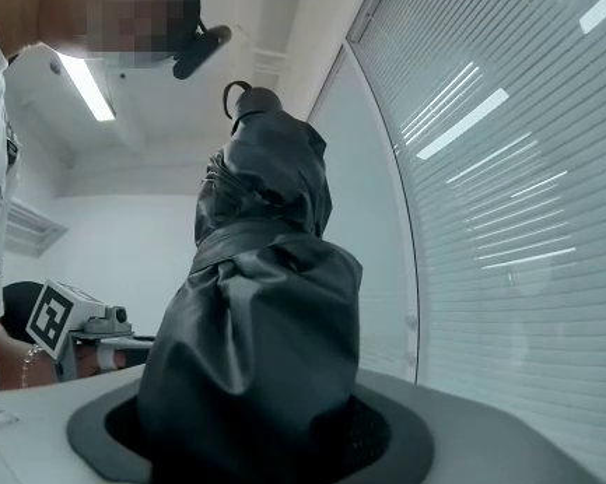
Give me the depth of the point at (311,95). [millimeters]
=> Depth: 1282 mm.
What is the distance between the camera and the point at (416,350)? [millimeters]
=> It's 495 mm away.
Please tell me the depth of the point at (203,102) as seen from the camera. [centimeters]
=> About 216.5 cm from the camera.
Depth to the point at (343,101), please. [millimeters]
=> It's about 939 mm away.
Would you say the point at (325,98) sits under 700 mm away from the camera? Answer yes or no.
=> no
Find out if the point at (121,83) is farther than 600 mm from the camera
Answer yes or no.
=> yes
